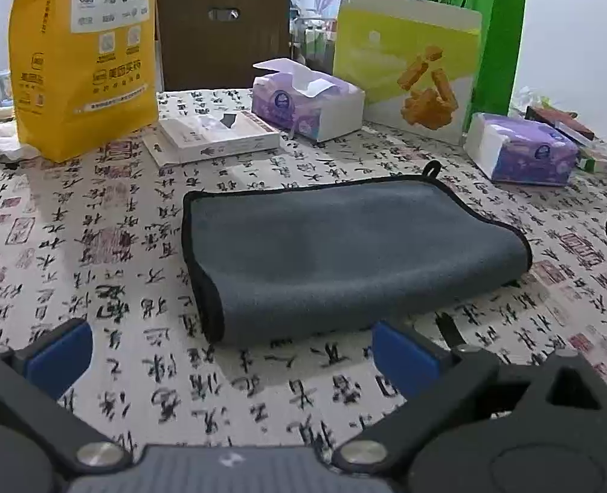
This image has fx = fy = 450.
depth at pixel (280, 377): 29.0 centimeters.
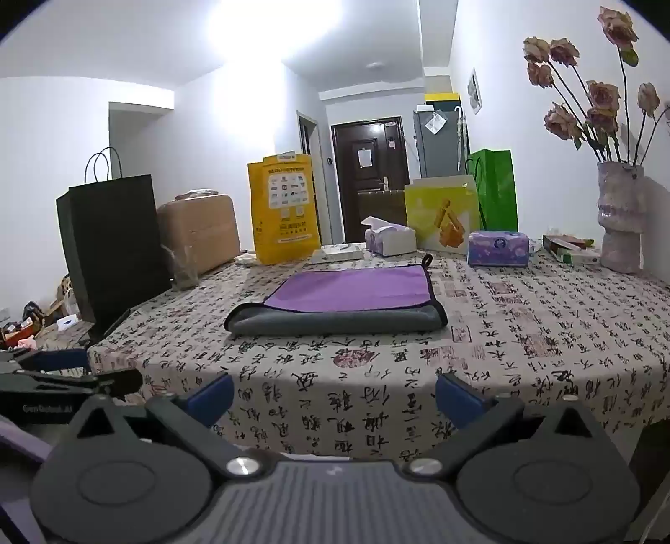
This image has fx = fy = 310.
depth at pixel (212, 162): 309.5 centimeters.
